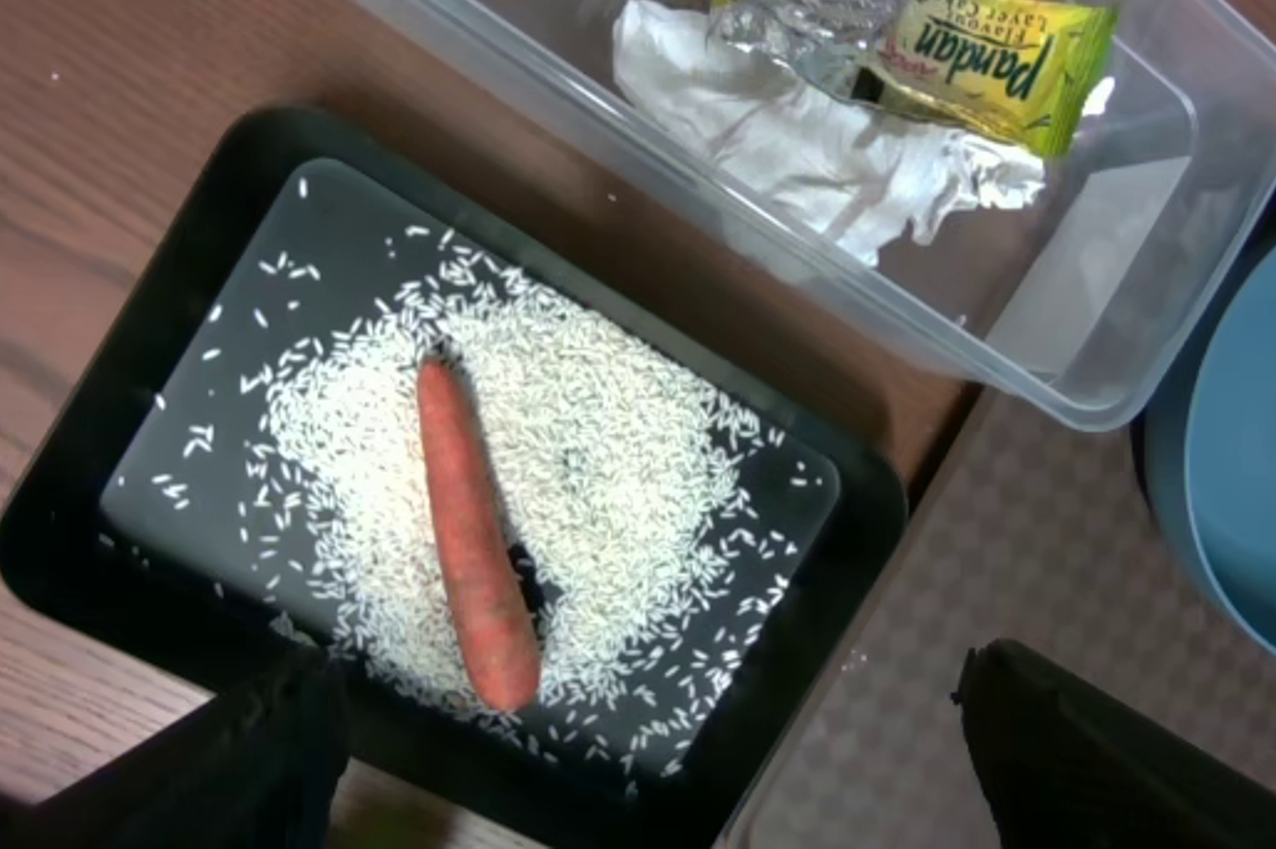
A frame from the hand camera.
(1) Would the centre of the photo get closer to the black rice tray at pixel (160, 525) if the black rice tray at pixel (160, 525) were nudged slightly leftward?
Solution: no
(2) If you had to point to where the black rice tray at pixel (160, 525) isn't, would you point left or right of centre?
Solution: right
